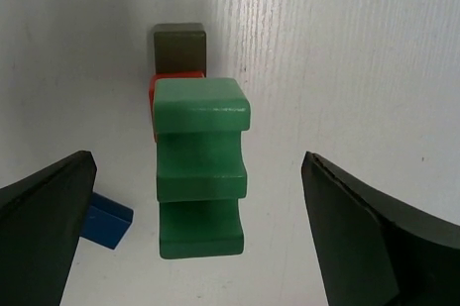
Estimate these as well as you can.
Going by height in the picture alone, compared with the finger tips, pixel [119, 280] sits lower.
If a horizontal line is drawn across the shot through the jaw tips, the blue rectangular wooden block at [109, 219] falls below it.
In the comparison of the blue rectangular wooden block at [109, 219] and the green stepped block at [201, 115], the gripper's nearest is the green stepped block.
